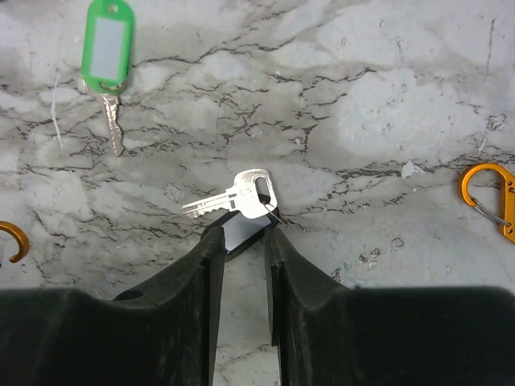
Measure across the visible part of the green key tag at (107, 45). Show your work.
Actual span ≈ 2.4 cm
Edges: (84, 43), (130, 48)
Span in the image = √((130 - 84)² + (48 - 43)²) = 46 px
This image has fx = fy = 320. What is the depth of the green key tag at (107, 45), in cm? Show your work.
Distance from the camera = focal length × actual span / span in the image = 320 × 2.4 / 46 = 16.7 cm
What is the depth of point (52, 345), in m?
0.031
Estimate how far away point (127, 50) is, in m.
0.163
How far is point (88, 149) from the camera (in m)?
0.179
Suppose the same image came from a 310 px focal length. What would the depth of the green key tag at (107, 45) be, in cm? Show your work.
Distance from the camera = focal length × actual span / span in the image = 310 × 2.4 / 46 = 16.2 cm
